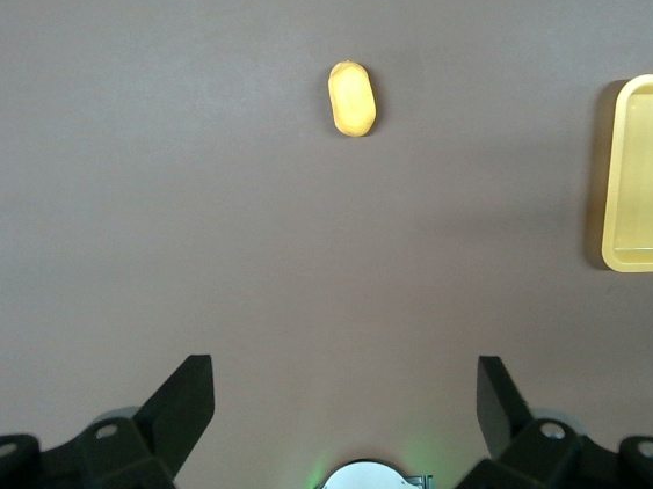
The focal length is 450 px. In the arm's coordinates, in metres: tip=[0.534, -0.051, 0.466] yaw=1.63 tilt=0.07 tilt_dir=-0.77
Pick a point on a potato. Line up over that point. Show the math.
Potato: pixel (350, 100)
Where the gripper would land: (384, 215)
Offset right in the picture ≈ -0.037 m
Offset up in the picture ≈ 0.150 m
Picture right, in the arm's axes = (cos(yaw), sin(yaw)) = (cos(1.63), sin(1.63)) = (-0.059, 0.998)
Picture up, in the arm's axes = (-sin(yaw), cos(yaw)) = (-0.998, -0.059)
Move = offset right × picture right + offset up × picture up = -0.037 × (-0.059, 0.998) + 0.150 × (-0.998, -0.059) = (-0.148, -0.046) m
Target = tip + move = (0.534, -0.051) + (-0.148, -0.046) = (0.386, -0.097) m
Distance to move = √((-0.148)² + (-0.046)²) = 0.155 m
Lined up before moving (within 0.02 m)? 0.155 ≥ 0.02, so no
